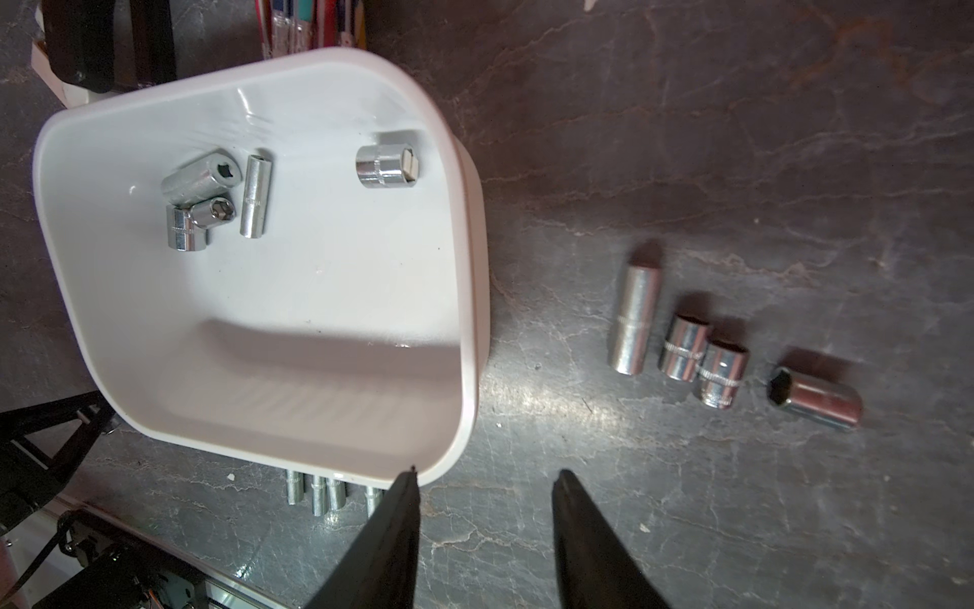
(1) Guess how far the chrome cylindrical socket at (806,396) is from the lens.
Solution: Depth: 14.0 cm.
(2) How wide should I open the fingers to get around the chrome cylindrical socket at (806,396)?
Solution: It's about 1.6 cm across.
